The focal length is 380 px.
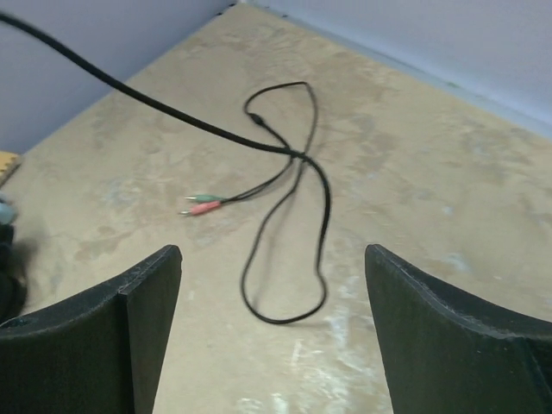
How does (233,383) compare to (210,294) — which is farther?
(210,294)

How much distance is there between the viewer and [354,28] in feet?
1.59

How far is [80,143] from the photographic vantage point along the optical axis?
555mm

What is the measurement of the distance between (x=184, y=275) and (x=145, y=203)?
0.12 m

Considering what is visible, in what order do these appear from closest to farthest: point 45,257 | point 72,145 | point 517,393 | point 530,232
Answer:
point 517,393 < point 530,232 < point 45,257 < point 72,145

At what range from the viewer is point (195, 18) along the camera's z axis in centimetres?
68.7

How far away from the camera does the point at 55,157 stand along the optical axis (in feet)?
1.82

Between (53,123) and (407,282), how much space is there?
0.71m

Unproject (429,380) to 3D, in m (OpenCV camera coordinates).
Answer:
(0.036, 0.041, 0.088)

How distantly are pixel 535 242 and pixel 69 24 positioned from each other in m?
0.68

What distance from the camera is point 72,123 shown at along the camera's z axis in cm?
59.8

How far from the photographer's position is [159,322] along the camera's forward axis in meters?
0.12

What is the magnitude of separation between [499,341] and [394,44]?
0.45 m

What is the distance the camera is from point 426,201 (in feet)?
1.06

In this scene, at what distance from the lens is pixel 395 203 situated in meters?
0.33

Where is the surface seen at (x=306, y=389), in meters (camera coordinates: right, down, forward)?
(0.022, 0.133, 0.269)

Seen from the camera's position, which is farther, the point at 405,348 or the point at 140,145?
the point at 140,145

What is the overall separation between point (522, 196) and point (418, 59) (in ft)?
0.67

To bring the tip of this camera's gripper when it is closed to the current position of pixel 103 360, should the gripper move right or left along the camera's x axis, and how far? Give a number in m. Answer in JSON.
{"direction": "left", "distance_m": 0.037}

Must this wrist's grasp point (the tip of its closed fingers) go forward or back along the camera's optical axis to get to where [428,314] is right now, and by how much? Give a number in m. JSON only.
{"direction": "back", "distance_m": 0.061}

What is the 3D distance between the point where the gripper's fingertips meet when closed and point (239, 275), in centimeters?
19.9

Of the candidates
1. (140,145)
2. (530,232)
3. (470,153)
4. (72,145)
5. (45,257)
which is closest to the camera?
(530,232)

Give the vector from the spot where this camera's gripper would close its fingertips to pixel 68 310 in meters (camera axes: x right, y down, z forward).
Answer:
(-0.044, 0.005, -0.068)

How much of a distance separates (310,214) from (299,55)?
0.26 m

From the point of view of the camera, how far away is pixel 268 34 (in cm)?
55.7

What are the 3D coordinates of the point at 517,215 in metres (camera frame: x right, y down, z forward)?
(0.190, 0.006, 0.292)

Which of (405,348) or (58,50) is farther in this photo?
(58,50)
